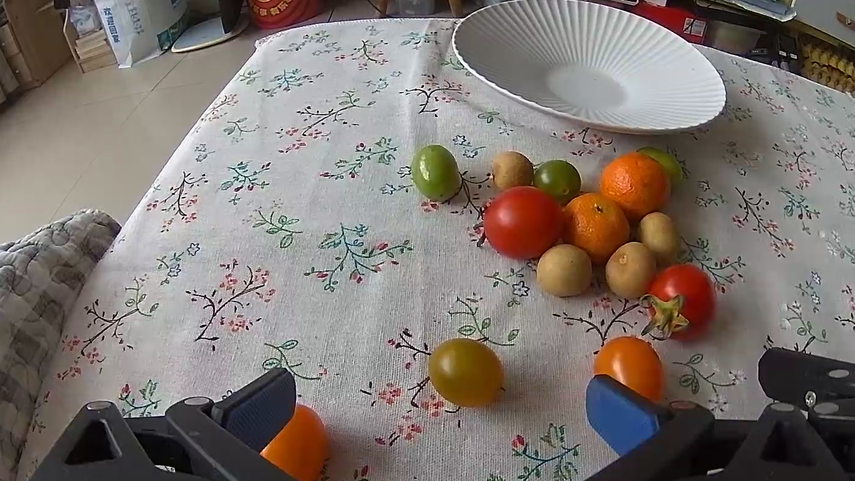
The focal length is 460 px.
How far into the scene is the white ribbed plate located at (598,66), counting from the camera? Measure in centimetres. Roughly 33.7 cm.
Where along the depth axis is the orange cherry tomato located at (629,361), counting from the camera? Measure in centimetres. Maybe 17.2 cm.
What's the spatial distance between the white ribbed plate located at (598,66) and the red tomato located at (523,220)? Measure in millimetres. About 215 mm apart.
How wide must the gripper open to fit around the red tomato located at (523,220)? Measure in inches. I'd put it at 1.5 in.
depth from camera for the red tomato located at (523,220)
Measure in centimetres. Approximately 21.1 cm.
